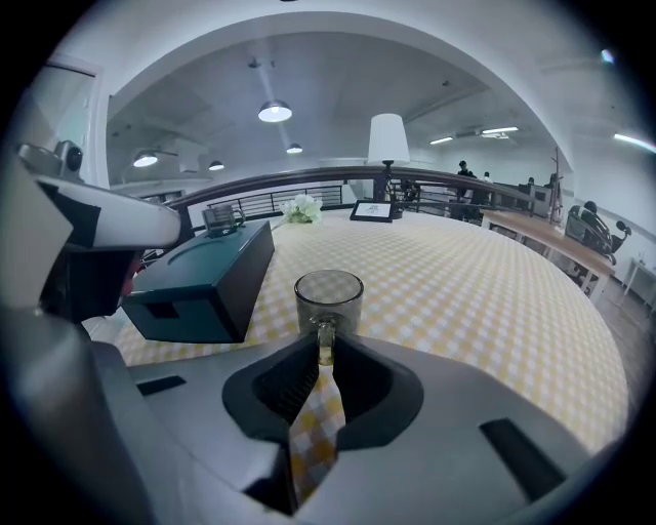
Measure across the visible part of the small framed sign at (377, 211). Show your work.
Physical size ≈ 13.5 cm
Opposite edges: (353, 210), (391, 212)
Size in the image = √((391 − 353)² + (212 − 210)²) = 38 px
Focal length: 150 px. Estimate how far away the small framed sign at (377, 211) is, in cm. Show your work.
Depth = focal length × physical size ÷ size in the image = 150 × 13.5 ÷ 38 = 53.3 cm
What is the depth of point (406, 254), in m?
0.26
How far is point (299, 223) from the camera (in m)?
0.54
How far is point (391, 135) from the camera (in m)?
0.41
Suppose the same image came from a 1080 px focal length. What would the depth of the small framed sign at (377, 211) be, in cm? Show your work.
Depth = focal length × physical size ÷ size in the image = 1080 × 13.5 ÷ 38 = 383.7 cm
